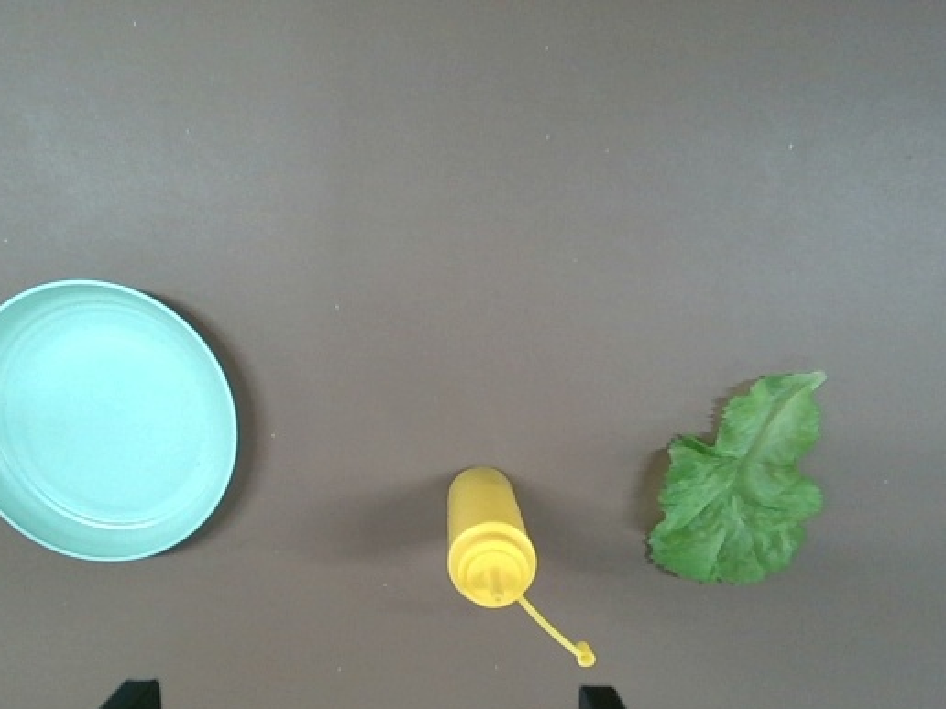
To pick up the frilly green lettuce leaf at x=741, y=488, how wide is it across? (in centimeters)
9.7
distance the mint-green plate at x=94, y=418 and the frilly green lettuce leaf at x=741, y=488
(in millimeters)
463
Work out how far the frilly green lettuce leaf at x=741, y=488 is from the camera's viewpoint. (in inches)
19.7
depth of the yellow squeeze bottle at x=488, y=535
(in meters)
0.378
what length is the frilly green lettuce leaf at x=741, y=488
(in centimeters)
14.0
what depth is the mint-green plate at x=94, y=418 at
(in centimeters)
50.7
